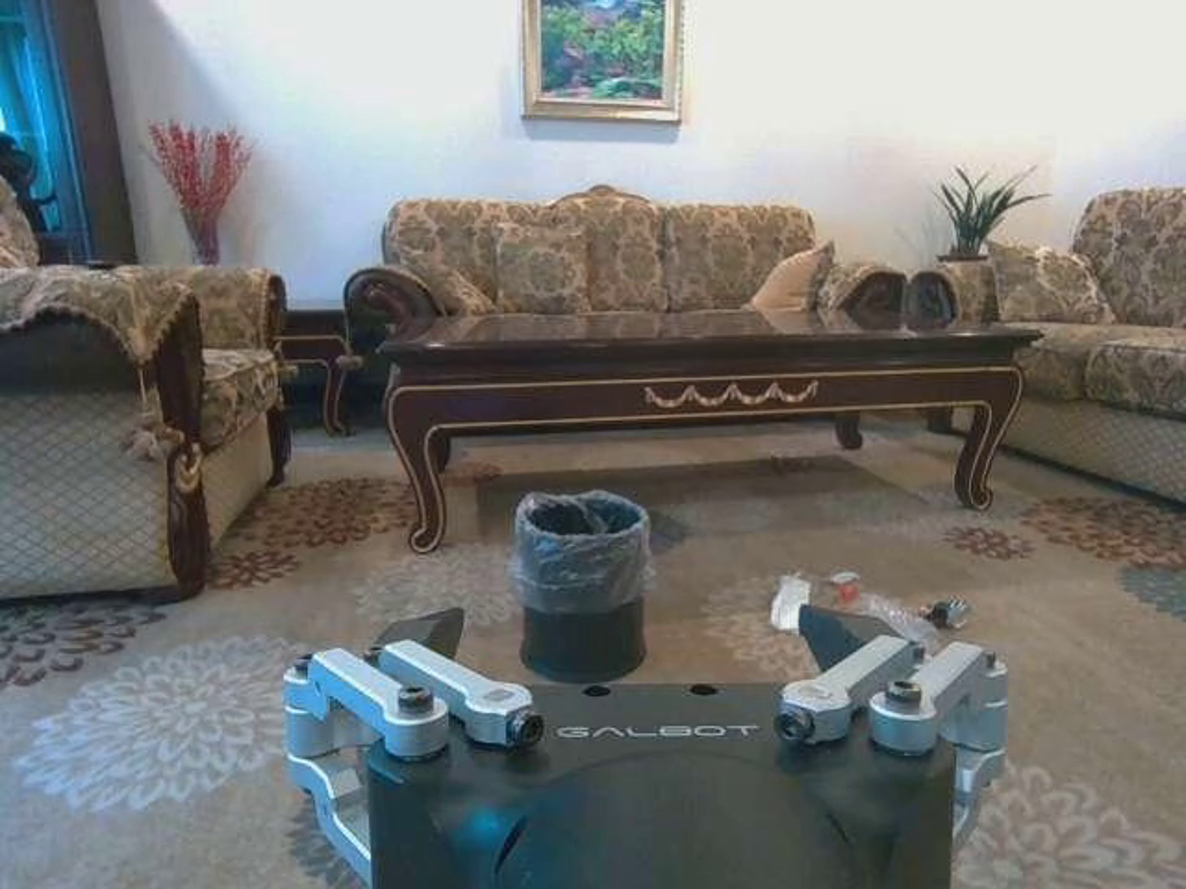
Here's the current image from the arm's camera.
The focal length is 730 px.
Determine the physical width of the crinkled liner near column 582, row 545. 23 cm
Could you check which is nearer to the camera, the curved table leg near column 994, row 415 or the crinkled liner near column 582, row 545? The crinkled liner
